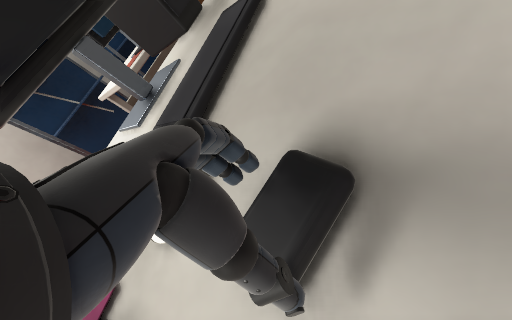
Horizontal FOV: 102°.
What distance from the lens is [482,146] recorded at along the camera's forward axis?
128 mm

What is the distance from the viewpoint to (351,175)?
15.0 centimetres

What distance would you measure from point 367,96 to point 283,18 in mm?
287

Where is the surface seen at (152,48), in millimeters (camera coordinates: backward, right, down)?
(-1050, -524, -565)

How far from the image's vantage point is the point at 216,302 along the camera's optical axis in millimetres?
185

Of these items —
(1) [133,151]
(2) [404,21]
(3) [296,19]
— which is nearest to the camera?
(1) [133,151]

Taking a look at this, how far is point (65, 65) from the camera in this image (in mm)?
3303

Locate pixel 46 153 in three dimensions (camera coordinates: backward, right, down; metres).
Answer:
(-3.528, -3.568, -0.111)

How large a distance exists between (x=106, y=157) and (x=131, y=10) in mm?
1142

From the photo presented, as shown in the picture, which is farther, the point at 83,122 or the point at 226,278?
the point at 83,122

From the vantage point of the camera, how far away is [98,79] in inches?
131.81

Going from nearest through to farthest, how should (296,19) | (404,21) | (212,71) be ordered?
(404,21), (296,19), (212,71)

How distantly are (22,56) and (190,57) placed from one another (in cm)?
38.1

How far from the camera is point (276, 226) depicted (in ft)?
0.513

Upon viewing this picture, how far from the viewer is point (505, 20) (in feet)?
0.511

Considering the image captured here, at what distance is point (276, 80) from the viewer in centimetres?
30.1

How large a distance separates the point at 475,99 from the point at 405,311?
5.73 inches

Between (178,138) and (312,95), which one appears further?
(312,95)

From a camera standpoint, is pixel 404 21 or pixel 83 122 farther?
pixel 83 122

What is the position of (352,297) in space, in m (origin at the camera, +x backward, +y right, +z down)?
(-0.130, 0.061, 0.086)

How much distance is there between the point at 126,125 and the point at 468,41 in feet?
2.570

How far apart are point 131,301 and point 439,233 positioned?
1.052ft

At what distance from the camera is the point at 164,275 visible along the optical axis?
24.2cm
